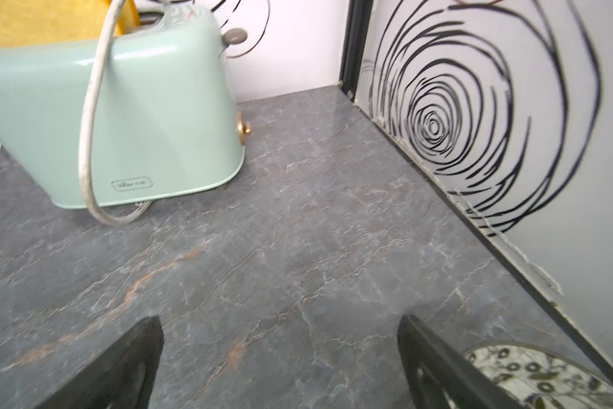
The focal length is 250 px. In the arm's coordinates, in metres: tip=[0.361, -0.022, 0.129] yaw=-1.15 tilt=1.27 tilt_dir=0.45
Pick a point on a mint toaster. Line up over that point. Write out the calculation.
Mint toaster: pixel (45, 118)
Going straight down, the gripper lands at: (290, 391)
Error right in the image ~ -0.206 m
Error up in the image ~ 0.158 m
Image right, in the arm's axes = (cos(yaw), sin(yaw)) = (cos(-1.15), sin(-1.15)) = (0.408, -0.913)
Image up, in the arm's axes = (-sin(yaw), cos(yaw)) = (0.913, 0.408)
Move = error right * image right + error up * image up = -0.206 * (0.408, -0.913) + 0.158 * (0.913, 0.408) = (0.060, 0.253) m
Goal = tip + move = (0.361, -0.022) + (0.060, 0.253) = (0.421, 0.231) m
Distance to move = sqrt(0.060**2 + 0.253**2) = 0.260 m
Lined up before moving (within 0.02 m)? 0.260 >= 0.02, so no
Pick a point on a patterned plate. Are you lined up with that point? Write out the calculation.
Patterned plate: pixel (530, 373)
Going straight down, the gripper lands at: (290, 391)
Error right in the image ~ 0.133 m
Error up in the image ~ 0.001 m
Image right, in the arm's axes = (cos(yaw), sin(yaw)) = (cos(-1.15), sin(-1.15)) = (0.408, -0.913)
Image up, in the arm's axes = (-sin(yaw), cos(yaw)) = (0.913, 0.408)
Move = error right * image right + error up * image up = 0.133 * (0.408, -0.913) + 0.001 * (0.913, 0.408) = (0.055, -0.121) m
Goal = tip + move = (0.361, -0.022) + (0.055, -0.121) = (0.416, -0.143) m
Distance to move = sqrt(0.055**2 + (-0.121)**2) = 0.133 m
Lined up (within 0.02 m)? 0.133 >= 0.02, so no
